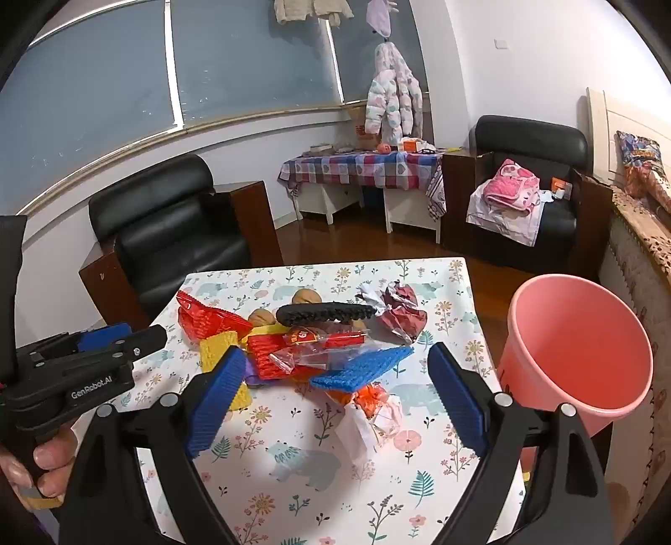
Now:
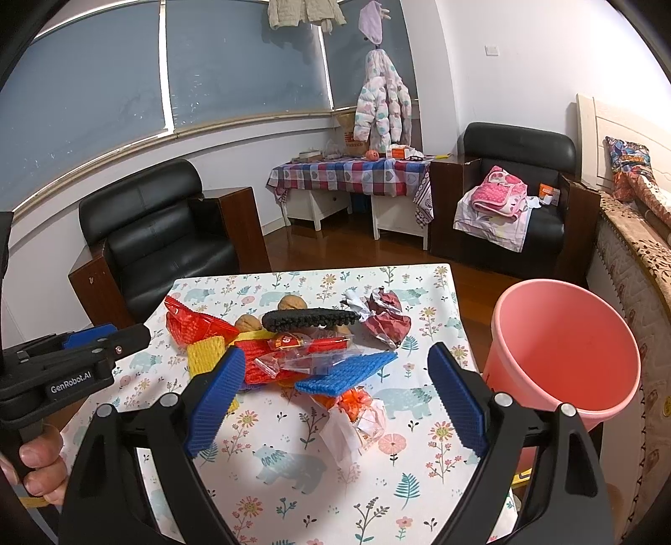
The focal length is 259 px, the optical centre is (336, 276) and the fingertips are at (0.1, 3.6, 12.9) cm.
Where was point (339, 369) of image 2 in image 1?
[355, 364]
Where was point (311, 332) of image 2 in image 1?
[327, 327]
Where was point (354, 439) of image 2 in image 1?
[369, 436]
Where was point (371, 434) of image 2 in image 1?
[387, 431]
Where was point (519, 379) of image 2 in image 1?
[535, 376]
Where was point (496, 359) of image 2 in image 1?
[512, 355]
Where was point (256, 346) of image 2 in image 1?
[271, 341]
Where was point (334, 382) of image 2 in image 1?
[350, 378]
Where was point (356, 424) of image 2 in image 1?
[372, 421]
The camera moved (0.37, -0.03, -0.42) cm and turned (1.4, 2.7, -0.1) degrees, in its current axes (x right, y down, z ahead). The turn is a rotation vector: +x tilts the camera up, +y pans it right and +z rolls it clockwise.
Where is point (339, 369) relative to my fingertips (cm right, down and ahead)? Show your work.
Match in image 1: (355, 364)
Lens distortion: small
Without the rotation = (355, 364) rotated by (-1.4, -2.7, 0.1) degrees = (343, 371)
Shift in x = 343 - 339 = 4 px, too small to triangulate
Depth ≈ 21.6 cm
Right of the camera ≈ 0.2 cm
Down from the camera ≈ 8.1 cm
From the fingertips = (right, down, depth) - fingertips = (0.2, 8.1, 21.6) - (0.1, 3.6, 12.9) = (0.1, 4.5, 8.7) cm
Would closing now pinch that exact spot? no
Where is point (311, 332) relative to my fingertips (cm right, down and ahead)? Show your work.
Match in image 1: (327, 327)
Lens distortion: small
Without the rotation = (327, 327) rotated by (-1.4, -2.7, 0.1) degrees = (315, 334)
Shift in x = 315 - 311 = 4 px, too small to triangulate
Depth ≈ 20.4 cm
Right of the camera = (x - centre x) · depth / focal length = (311 - 336) · 20.4 / 259 = -2.0 cm
Down from the camera = (y - centre y) · depth / focal length = (332 - 276) · 20.4 / 259 = 4.4 cm
From the fingertips = (right, down, depth) - fingertips = (-2.0, 4.4, 20.4) - (0.1, 3.6, 12.9) = (-2.1, 0.8, 7.5) cm
Would closing now pinch that exact spot? no
